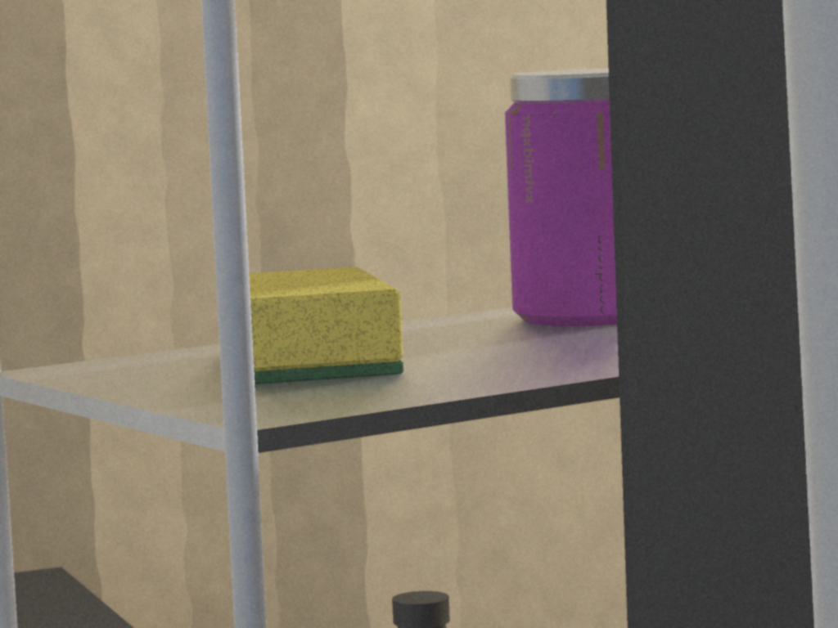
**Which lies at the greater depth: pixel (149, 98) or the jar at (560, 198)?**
pixel (149, 98)

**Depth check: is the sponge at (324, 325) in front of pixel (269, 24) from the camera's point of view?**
yes

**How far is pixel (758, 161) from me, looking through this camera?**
0.95 m

